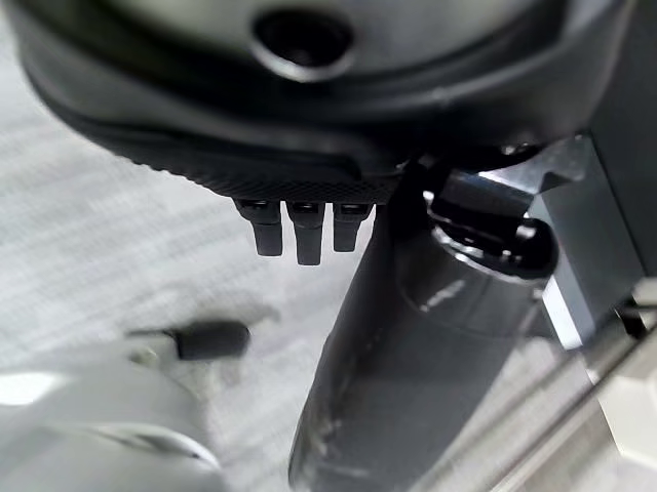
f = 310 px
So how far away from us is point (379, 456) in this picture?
9.8 cm

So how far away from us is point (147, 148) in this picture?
6.2 cm

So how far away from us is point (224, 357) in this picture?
57.3 cm

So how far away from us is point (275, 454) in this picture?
61.1 cm

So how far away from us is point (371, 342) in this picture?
8.4 cm

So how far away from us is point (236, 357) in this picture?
59.2 cm

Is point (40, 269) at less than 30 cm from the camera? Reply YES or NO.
NO

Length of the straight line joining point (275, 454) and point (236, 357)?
21.0 cm

